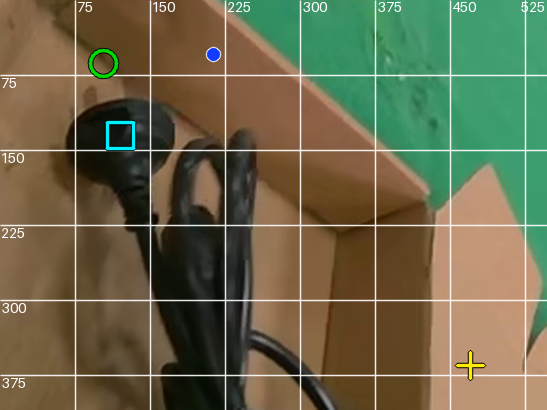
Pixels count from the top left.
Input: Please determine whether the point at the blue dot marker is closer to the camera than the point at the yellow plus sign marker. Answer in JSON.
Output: {"estimate": true}
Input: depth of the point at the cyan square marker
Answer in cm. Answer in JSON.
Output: {"estimate_cm": 22.6}
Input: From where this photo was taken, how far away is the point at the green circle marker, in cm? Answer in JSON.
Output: {"estimate_cm": 28.8}
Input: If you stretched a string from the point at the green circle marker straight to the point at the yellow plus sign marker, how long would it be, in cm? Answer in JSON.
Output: {"estimate_cm": 21.3}
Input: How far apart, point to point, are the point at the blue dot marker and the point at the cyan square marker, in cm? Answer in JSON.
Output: {"estimate_cm": 7.0}
